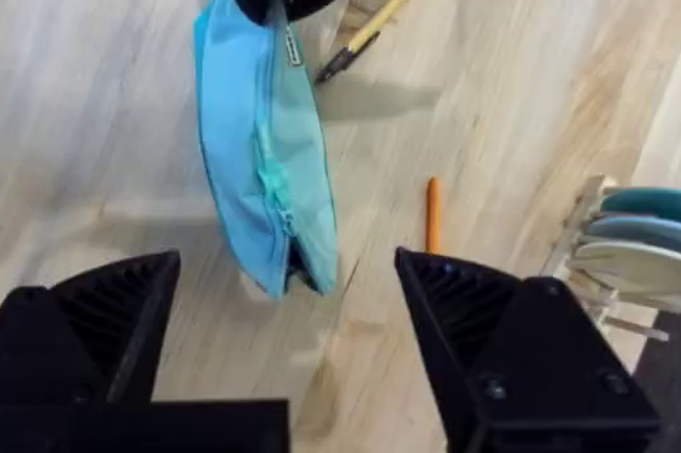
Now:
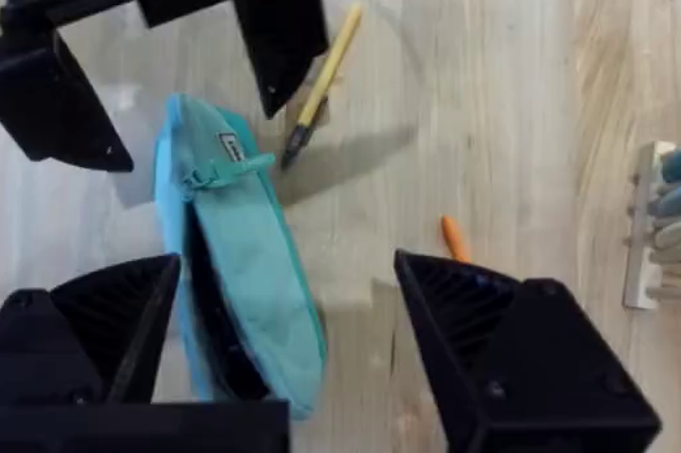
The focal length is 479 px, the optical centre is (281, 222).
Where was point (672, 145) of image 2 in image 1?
[614, 182]
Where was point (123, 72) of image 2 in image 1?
out of view
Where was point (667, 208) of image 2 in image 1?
[595, 229]
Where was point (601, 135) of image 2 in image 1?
[571, 155]
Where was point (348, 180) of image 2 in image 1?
[368, 117]
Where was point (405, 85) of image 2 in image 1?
[445, 50]
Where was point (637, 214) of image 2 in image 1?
[569, 227]
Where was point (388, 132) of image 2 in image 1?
[417, 87]
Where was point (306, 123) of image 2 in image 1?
[354, 49]
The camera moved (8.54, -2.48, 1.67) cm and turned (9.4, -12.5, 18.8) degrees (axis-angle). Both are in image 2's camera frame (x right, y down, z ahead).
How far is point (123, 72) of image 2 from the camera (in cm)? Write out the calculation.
Match in image 1: out of view, so can't triangulate
Depth by eye ≈ 39.3 cm
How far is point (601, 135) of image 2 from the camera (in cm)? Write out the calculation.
Match in image 1: (571, 155)
Lens distortion: small
Corrected for the turn = (571, 155) rotated by (-9.4, 12.5, -18.8) degrees = (693, 107)
Parallax in x = 693 - 601 = 92 px
Pixels from centre = 693 - 281 = 412 px
Depth = (focal length * move right - pixels from centre * move ahead) / parallax = (479 * 8.54 - 412 * 1.67) / 92 = (4090.66 - 688.04) / 92 = 3402.62 / 92 = 37.0 cm
